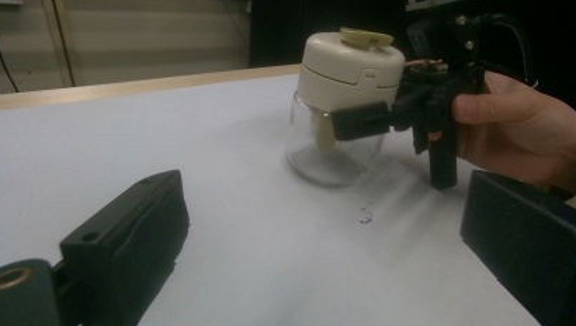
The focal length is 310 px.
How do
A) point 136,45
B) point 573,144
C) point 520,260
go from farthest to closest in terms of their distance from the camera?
point 136,45 > point 573,144 > point 520,260

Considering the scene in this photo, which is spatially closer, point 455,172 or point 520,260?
point 520,260

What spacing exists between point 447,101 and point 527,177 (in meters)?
0.11

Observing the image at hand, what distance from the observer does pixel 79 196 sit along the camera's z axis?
0.22 metres

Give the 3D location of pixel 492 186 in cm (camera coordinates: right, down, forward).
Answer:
(5.6, 0.6, 8.2)

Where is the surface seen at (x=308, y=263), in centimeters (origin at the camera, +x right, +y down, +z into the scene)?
(1.3, 6.6, 20.0)

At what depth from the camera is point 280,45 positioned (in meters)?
1.52

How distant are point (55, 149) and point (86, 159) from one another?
0.03 meters

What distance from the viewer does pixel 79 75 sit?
51.25 inches

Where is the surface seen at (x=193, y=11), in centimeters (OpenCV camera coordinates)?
(-46.5, -74.2, 149.7)

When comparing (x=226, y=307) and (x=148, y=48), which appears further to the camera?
(x=148, y=48)

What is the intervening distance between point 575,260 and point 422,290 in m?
0.15

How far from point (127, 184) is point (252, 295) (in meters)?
0.14

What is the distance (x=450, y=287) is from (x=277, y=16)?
1.52 metres

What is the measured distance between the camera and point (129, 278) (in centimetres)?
6.4

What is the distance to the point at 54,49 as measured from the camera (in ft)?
3.93

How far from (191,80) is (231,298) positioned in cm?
41.4

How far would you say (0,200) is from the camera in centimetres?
20.6

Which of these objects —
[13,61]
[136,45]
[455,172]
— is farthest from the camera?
[136,45]

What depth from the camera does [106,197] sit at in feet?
0.73

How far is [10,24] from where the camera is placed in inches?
42.48

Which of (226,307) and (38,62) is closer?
(226,307)

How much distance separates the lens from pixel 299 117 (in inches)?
9.94
